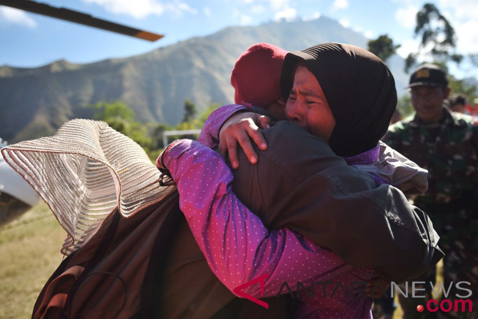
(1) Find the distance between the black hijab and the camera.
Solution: About 94.0 cm from the camera.
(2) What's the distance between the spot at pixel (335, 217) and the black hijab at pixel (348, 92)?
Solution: 32.6 cm
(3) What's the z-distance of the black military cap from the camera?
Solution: The depth is 216.9 cm.
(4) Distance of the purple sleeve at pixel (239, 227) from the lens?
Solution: It's 77.2 cm away.
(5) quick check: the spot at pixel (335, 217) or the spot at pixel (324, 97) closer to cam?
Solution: Going with the spot at pixel (335, 217).
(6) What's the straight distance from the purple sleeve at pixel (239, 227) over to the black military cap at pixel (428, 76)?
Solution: Roughly 178.5 cm in a straight line.
